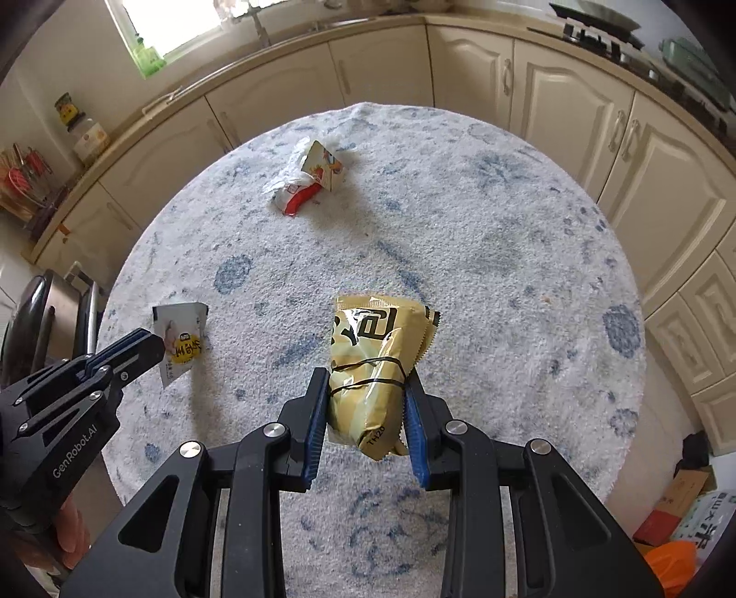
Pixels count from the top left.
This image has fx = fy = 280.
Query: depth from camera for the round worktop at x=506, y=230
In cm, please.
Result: 18.4
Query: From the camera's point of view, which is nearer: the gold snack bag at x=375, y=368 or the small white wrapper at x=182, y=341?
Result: gold snack bag
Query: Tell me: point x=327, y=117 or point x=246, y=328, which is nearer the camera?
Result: point x=246, y=328
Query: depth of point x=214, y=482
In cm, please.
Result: 5.9
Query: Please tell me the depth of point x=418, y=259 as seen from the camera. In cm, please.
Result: 18.7
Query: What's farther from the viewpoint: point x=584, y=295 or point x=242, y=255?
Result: point x=242, y=255
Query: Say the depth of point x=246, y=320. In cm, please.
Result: 19.2
